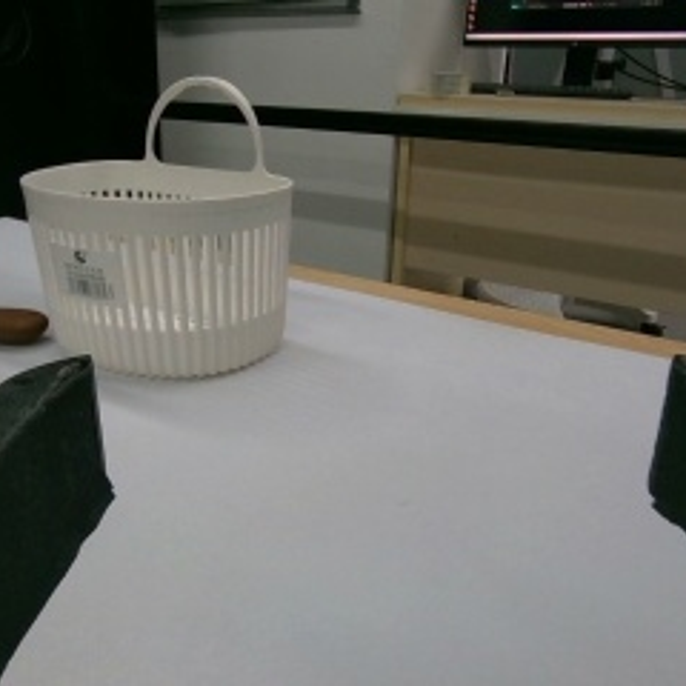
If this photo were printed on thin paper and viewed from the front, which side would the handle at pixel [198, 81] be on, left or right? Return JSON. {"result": "left"}
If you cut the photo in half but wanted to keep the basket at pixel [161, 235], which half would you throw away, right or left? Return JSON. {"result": "right"}
